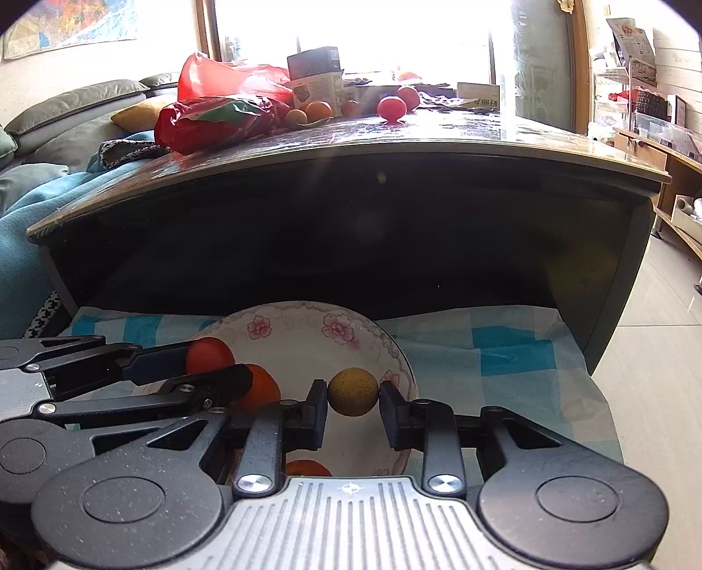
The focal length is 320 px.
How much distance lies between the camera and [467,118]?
315 millimetres

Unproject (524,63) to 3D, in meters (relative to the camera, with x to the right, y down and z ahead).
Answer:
(1.274, -1.823, 1.622)

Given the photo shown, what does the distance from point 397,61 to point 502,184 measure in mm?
2521

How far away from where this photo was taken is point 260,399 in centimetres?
17.9

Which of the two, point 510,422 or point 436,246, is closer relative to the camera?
point 510,422

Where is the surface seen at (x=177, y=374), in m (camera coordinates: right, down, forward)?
(-0.097, 0.036, 0.161)

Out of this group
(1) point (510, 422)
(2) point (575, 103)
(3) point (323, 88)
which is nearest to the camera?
(1) point (510, 422)

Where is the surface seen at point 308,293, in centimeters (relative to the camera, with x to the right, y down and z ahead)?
(-3.3, -1.3, 24.9)

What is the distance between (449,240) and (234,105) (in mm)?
222

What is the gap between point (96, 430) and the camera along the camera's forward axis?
7.4 centimetres

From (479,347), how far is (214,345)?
0.558ft

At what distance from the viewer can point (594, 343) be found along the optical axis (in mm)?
230

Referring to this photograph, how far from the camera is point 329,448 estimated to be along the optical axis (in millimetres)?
172

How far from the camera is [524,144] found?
0.146m

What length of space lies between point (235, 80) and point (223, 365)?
0.487 m

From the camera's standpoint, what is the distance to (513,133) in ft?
0.609

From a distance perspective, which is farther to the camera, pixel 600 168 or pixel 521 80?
pixel 521 80

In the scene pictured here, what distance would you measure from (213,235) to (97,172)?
595mm

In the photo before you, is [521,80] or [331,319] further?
[521,80]

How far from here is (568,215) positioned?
0.569ft

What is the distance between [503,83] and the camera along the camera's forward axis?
178.2 cm

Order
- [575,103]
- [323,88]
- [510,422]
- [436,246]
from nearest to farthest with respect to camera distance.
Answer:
[510,422] → [436,246] → [323,88] → [575,103]

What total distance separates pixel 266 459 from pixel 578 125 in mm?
2766
